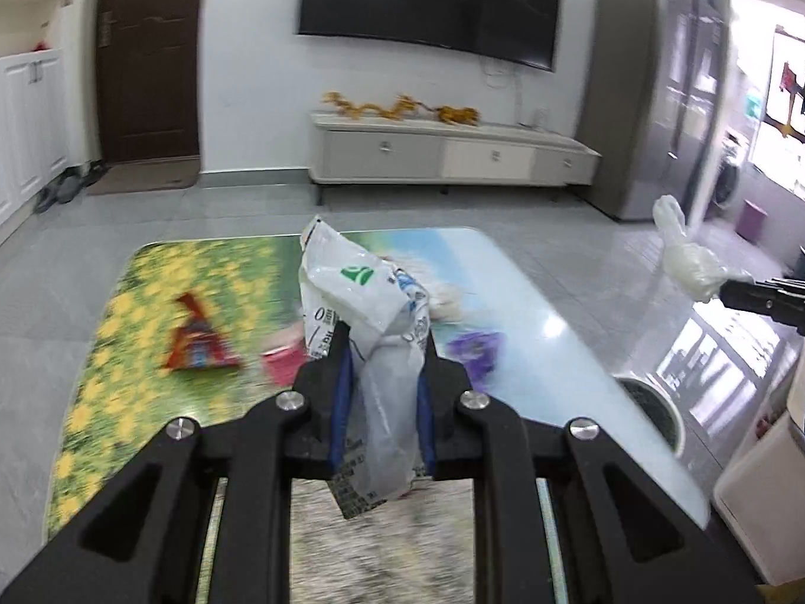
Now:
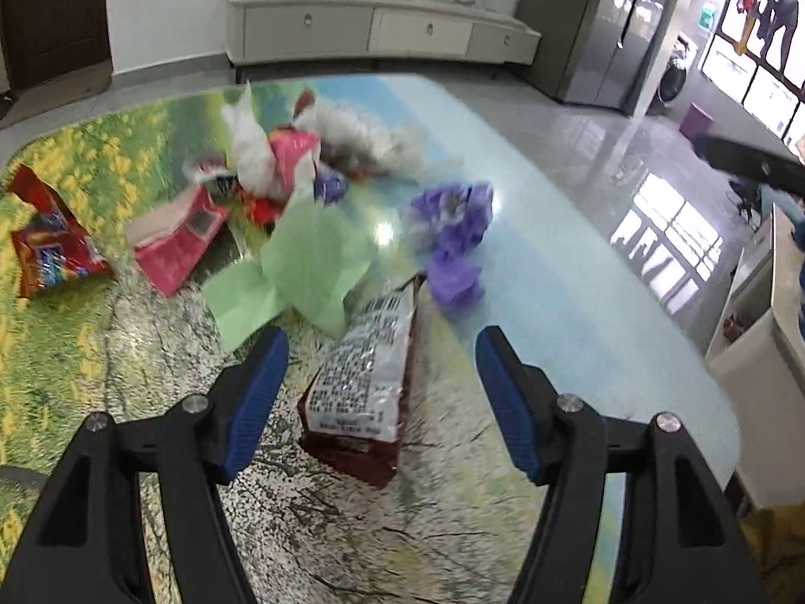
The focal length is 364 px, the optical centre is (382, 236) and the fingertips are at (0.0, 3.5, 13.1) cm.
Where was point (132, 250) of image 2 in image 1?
[258, 355]
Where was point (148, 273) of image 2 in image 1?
[270, 371]
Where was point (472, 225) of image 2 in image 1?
[490, 361]
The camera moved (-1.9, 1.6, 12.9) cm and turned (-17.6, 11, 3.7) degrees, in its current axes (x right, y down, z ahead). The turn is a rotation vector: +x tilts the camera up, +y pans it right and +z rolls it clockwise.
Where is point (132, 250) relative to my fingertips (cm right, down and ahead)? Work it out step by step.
Same point in image 1: (258, 355)
Lens distortion: too large to triangulate
Depth ≈ 17.5 cm
Right of the camera ≈ -14.5 cm
Down from the camera ≈ 0.8 cm
From the fingertips = (right, down, depth) − fingertips = (-14.5, 0.8, 17.5) − (0.0, 3.5, 13.1) = (-14.5, -2.7, 4.4) cm
Between the fingers? no
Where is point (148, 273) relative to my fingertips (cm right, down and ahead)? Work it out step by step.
Same point in image 1: (270, 371)
Lens distortion: too large to triangulate
Depth ≈ 17.8 cm
Right of the camera ≈ -13.5 cm
Down from the camera ≈ 2.1 cm
From the fingertips = (right, down, depth) − fingertips = (-13.5, 2.1, 17.8) − (0.0, 3.5, 13.1) = (-13.5, -1.4, 4.7) cm
Between the fingers? no
